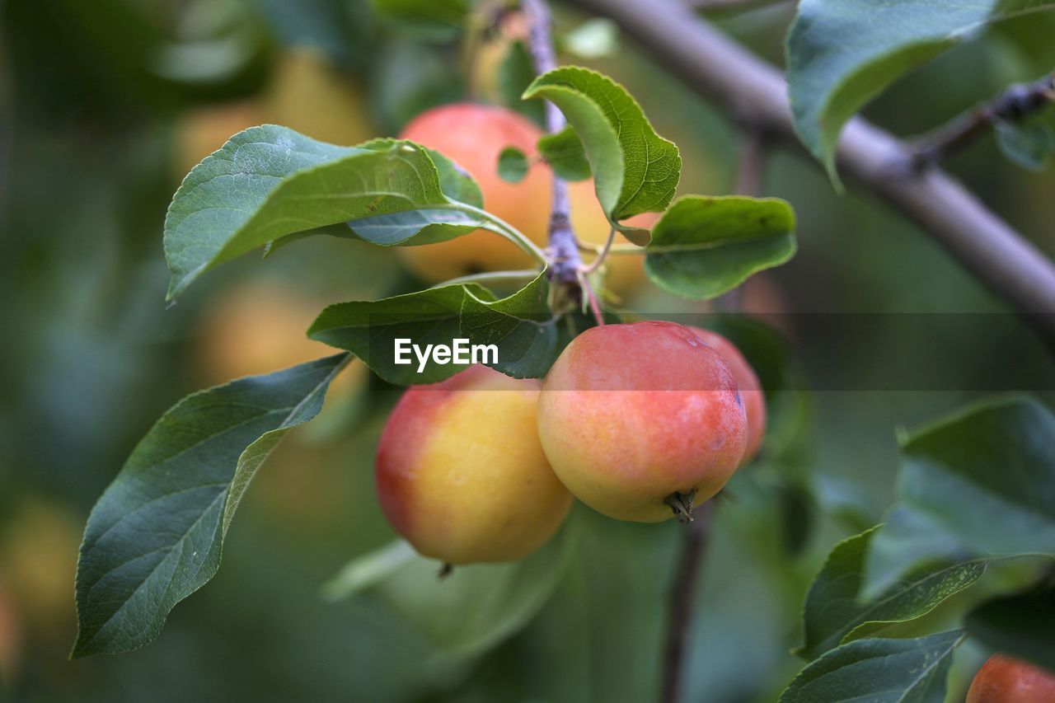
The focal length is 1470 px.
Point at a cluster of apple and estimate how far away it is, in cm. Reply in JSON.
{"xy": [569, 442], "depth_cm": 26.5}
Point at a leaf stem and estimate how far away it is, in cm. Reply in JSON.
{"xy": [492, 277], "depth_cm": 30.8}
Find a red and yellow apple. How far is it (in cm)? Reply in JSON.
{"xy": [641, 418], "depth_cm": 26.2}
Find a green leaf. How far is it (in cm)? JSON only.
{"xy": [183, 502], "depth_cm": 29.4}
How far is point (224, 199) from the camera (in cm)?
27.5
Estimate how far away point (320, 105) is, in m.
0.46
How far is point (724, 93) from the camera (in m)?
0.42
